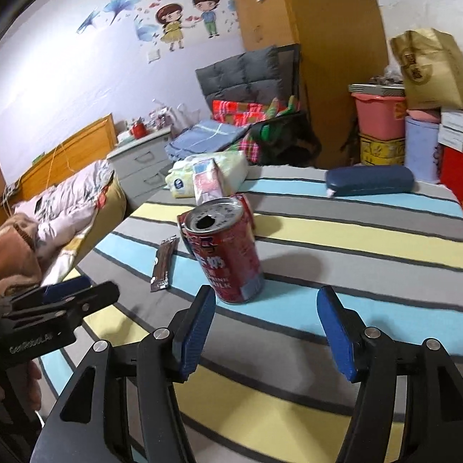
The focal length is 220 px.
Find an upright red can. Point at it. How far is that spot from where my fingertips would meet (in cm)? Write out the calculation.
Where the fingertips would meet: pixel (265, 297), depth ≈ 12.9 cm
Upright red can: pixel (227, 249), depth ≈ 15.7 cm
Ahead = object depth - fingertip depth = 15.7 - 12.9 = 2.8 cm
Right of the fingertips ≈ -2.7 cm
Down from the fingertips ≈ -2.7 cm
Total distance = sqrt(ahead^2 + right^2 + down^2) = sqrt(2.8^2 + (-2.7)^2 + (-2.7)^2) = 4.7 cm
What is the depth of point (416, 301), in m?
0.154
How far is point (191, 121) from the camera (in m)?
1.210
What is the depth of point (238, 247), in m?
0.162
